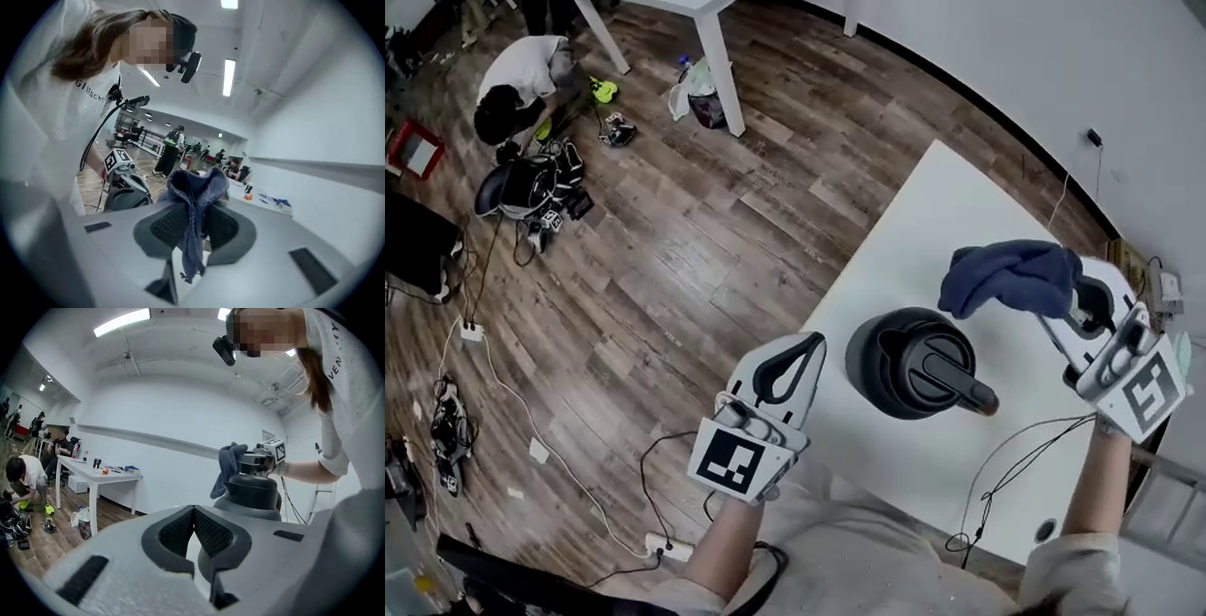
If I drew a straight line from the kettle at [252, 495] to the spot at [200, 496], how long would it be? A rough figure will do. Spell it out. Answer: one hundred fifty-two centimetres
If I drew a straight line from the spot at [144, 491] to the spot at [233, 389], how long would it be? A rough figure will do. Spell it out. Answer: three hundred centimetres
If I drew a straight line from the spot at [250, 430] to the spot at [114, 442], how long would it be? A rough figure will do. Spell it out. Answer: two hundred eighty-five centimetres
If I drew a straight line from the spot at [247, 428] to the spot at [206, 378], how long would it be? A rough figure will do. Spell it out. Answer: one hundred fifty-three centimetres
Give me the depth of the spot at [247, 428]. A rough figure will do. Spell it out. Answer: one hundred sixty-nine centimetres
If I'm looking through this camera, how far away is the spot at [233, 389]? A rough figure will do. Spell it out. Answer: one hundred eighty centimetres
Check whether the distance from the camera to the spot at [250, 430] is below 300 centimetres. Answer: yes
